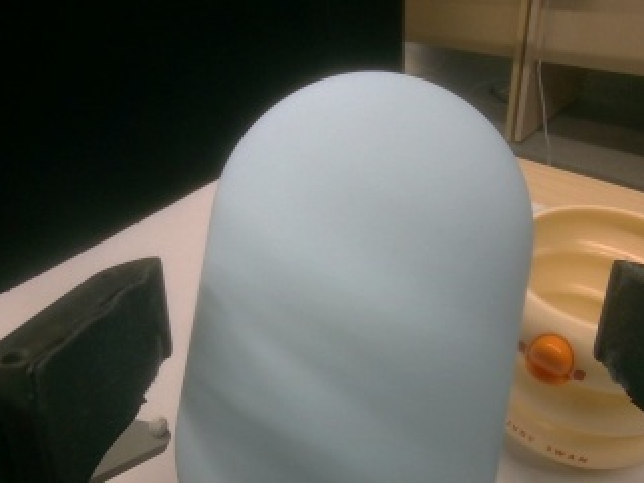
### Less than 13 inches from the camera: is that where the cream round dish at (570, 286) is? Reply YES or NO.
YES

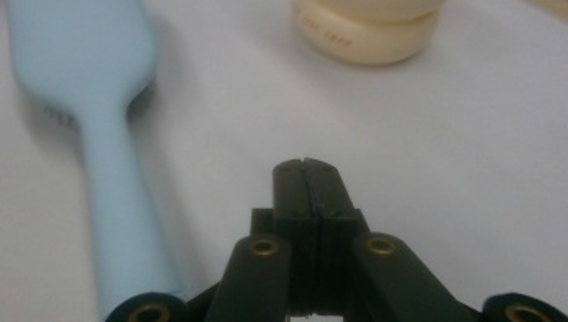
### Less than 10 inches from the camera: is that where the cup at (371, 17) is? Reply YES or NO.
YES

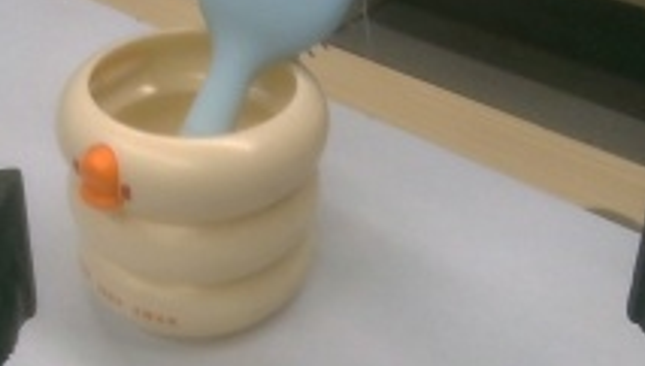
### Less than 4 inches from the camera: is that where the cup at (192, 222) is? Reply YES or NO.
NO

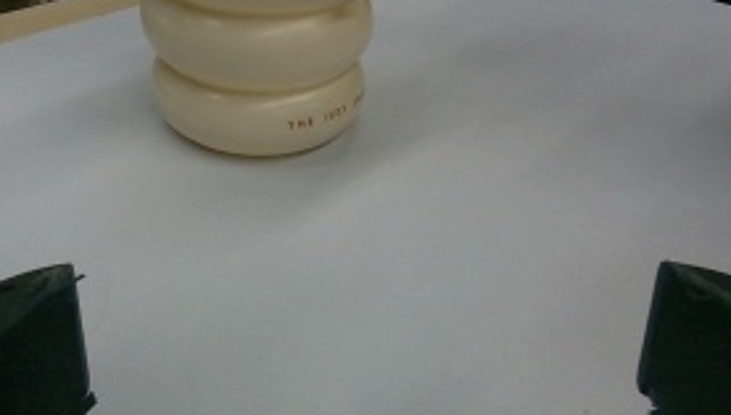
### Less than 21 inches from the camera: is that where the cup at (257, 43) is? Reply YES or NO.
YES

